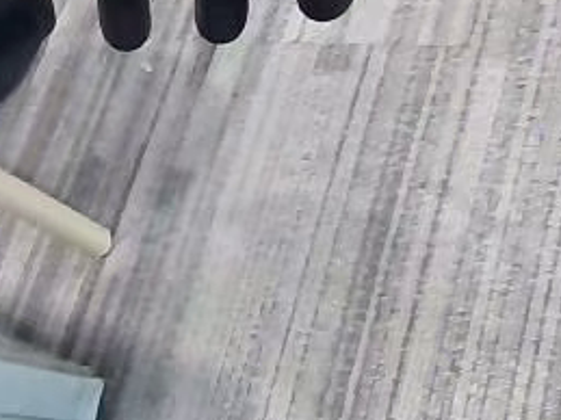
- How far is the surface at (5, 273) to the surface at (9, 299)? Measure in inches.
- 1.0 inches
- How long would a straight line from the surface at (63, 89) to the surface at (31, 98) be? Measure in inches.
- 1.6 inches
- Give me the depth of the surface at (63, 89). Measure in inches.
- 24.8 inches
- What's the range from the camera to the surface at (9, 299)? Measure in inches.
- 22.9 inches
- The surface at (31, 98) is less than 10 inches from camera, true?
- no
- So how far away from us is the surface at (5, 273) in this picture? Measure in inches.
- 23.3 inches
